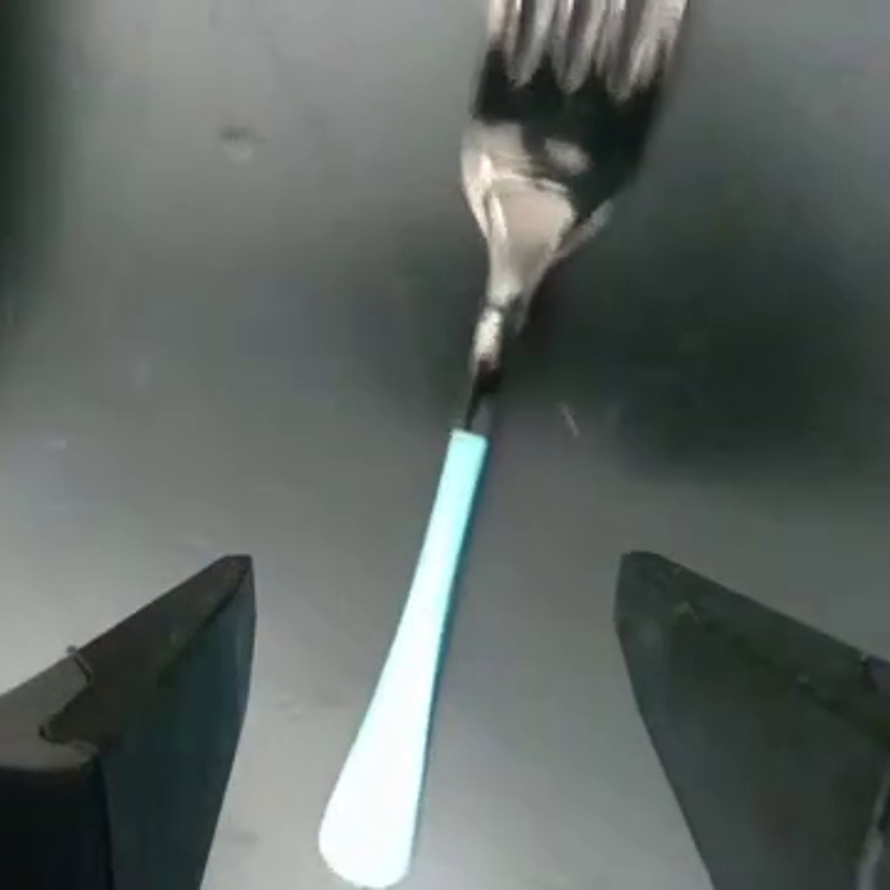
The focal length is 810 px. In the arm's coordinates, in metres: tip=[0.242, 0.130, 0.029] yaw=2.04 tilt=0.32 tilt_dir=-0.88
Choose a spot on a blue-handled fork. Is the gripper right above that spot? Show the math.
Blue-handled fork: at (426, 557)
Where the gripper would land: (481, 482)
Offset right in the picture ≈ -0.009 m
Offset up in the picture ≈ -0.016 m
Picture right, in the arm's axes = (cos(yaw), sin(yaw)) = (cos(2.04), sin(2.04)) = (-0.452, 0.892)
Picture up, in the arm's axes = (-sin(yaw), cos(yaw)) = (-0.892, -0.452)
Move = offset right * picture right + offset up * picture up = -0.009 * (-0.452, 0.892) + (-0.016) * (-0.892, -0.452) = (0.018, -0.001) m
Target = tip + move = (0.242, 0.130) + (0.018, -0.001) = (0.260, 0.129) m
Length of the move = sqrt(0.018^2 + (-0.001)^2) = 0.018 m
Lined up (within 0.02 m)? 0.018 < 0.02, so yes
